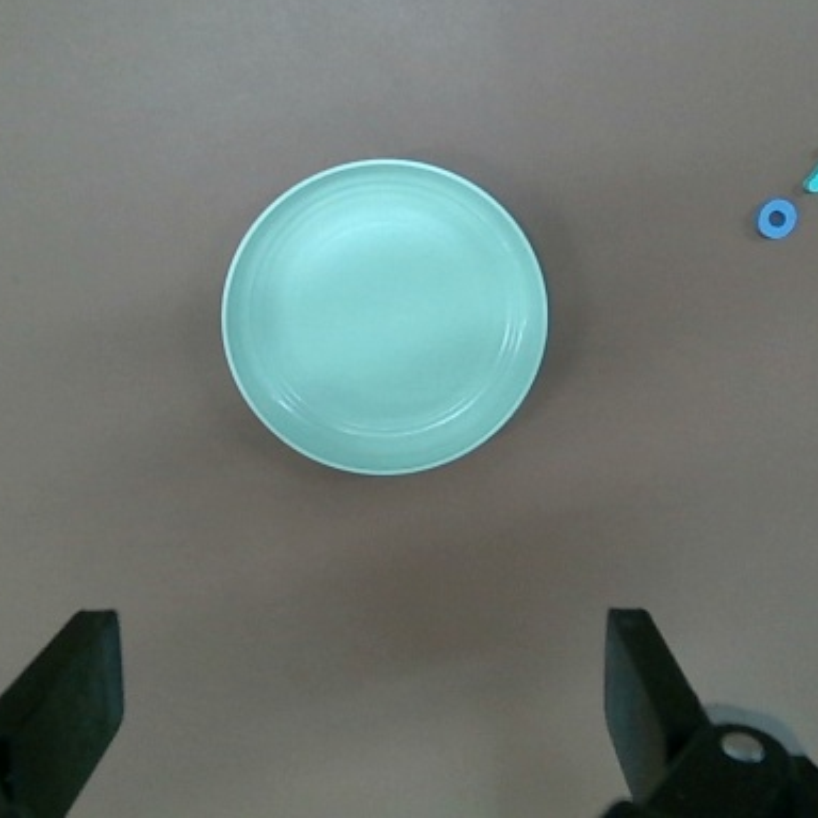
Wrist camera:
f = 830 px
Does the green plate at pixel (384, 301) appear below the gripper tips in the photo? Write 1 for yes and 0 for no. 0
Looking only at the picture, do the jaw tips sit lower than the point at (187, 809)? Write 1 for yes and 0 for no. 0
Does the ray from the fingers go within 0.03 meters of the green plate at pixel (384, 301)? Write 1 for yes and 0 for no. 0
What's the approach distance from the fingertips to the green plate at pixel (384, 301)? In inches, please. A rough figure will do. 14
